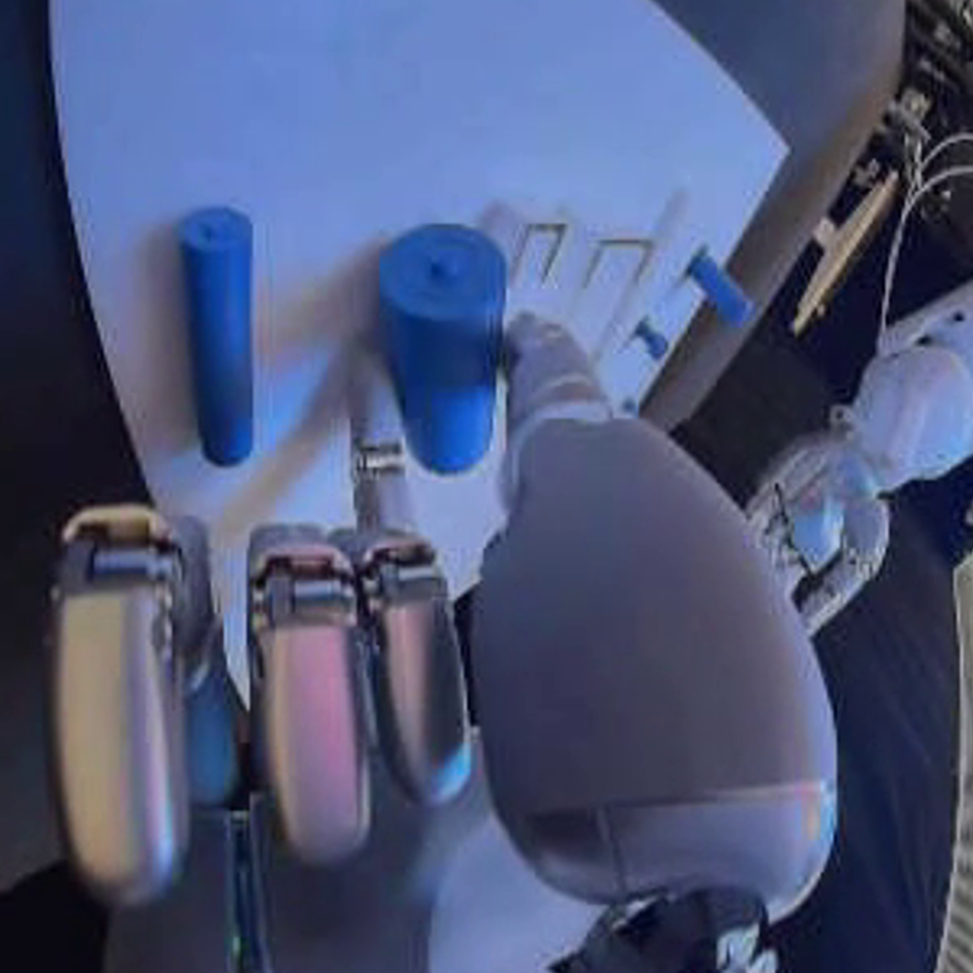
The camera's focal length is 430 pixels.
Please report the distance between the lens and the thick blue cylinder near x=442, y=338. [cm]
Roughly 10.3 cm.
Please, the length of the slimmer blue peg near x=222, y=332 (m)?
Roughly 0.048 m.
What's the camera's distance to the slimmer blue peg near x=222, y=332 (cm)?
Roughly 7.5 cm.
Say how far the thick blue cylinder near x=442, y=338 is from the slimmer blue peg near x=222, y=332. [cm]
Roughly 5.0 cm.
